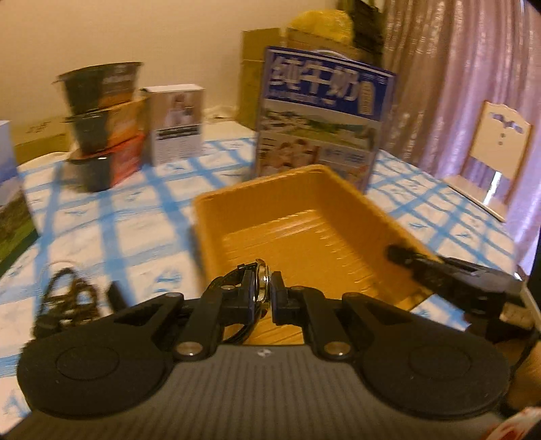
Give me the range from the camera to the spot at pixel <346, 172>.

The depth is 440 mm.

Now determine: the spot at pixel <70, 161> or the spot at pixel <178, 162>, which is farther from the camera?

The farther one is the spot at pixel <178, 162>.

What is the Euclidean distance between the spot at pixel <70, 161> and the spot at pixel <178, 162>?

I get 265 mm.

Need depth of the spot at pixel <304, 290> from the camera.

Roughly 99 mm.

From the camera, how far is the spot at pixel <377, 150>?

Roughly 409 mm from the viewpoint.

